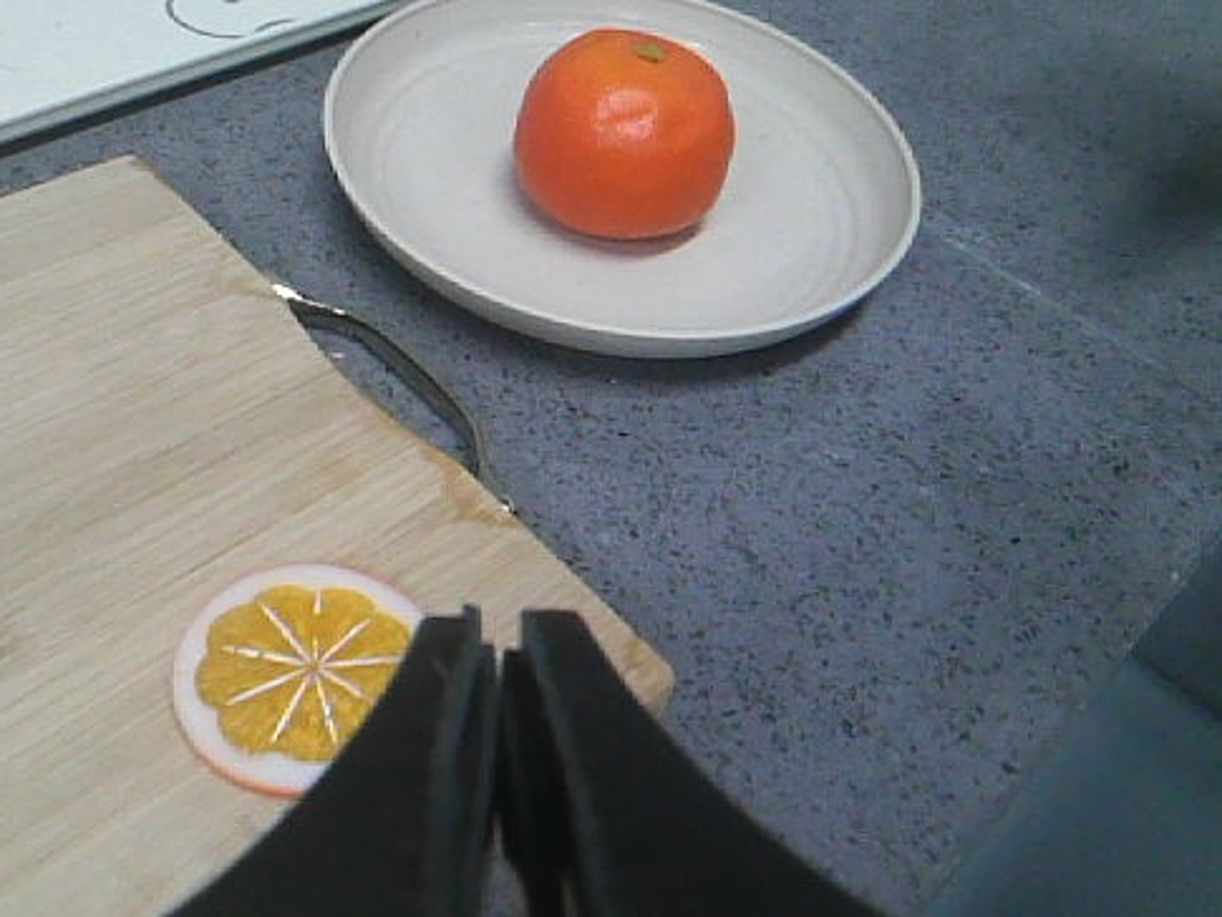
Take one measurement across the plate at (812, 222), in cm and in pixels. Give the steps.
Actual size ≈ 19.6 cm
Opposite edges: (322, 109), (915, 228)
Size in the image = √((915 - 322)² + (228 - 109)²) = 605 px
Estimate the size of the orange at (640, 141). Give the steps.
Actual size ≈ 6.8 cm
Opposite edges: (522, 102), (725, 169)
Size in the image = √((725 - 522)² + (169 - 102)²) = 214 px
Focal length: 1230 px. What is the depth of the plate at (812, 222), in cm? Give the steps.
Depth = focal length × actual size / size in the image = 1230 × 19.6 / 605 = 39.8 cm
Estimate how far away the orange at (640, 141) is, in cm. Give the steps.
Depth = focal length × actual size / size in the image = 1230 × 6.8 / 214 = 39.1 cm
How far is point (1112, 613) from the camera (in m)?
0.330
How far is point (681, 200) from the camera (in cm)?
39.1
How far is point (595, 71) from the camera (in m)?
0.384
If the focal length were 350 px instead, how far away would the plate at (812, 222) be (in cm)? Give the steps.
Depth = focal length × actual size / size in the image = 350 × 19.6 / 605 = 11.3 cm
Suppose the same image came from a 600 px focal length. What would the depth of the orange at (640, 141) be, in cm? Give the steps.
Depth = focal length × actual size / size in the image = 600 × 6.8 / 214 = 19.1 cm
